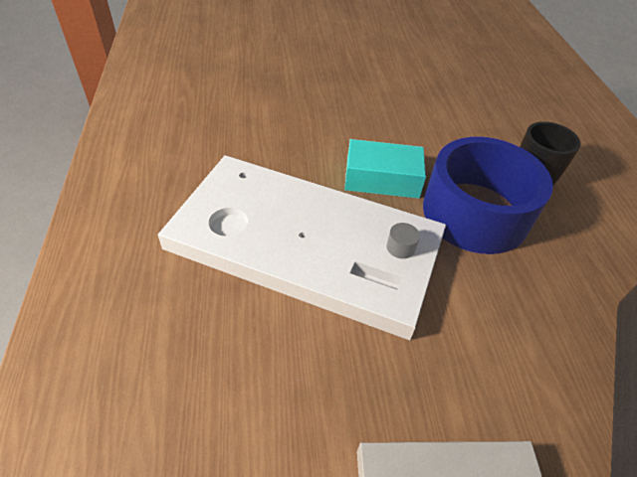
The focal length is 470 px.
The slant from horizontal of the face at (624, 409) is 90°.
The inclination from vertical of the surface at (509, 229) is 0°.
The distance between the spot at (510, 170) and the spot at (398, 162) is 9.7 cm.
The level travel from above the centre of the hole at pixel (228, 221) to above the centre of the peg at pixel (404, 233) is 13.5 cm.
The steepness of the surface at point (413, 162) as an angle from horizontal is 0°.
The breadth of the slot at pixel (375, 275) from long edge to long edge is 1.2 cm.
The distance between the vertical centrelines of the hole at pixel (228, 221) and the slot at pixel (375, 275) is 12.2 cm.
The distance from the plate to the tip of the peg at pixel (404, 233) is 1.6 cm.
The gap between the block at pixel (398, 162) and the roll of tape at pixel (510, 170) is 0.4 cm.
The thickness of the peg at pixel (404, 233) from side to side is 2.2 cm.
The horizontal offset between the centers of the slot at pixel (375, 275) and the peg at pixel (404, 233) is 3.5 cm.
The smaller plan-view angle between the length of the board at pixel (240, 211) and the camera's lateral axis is 22°.
